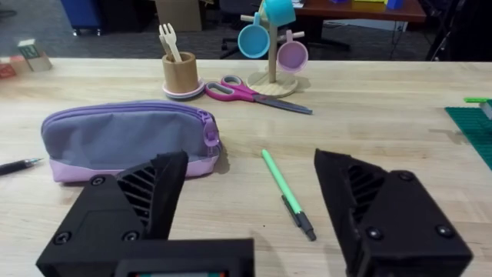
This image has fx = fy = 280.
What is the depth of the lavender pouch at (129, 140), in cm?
34.2
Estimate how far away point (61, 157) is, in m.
0.346
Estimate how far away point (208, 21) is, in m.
3.374
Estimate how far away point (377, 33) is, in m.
2.988
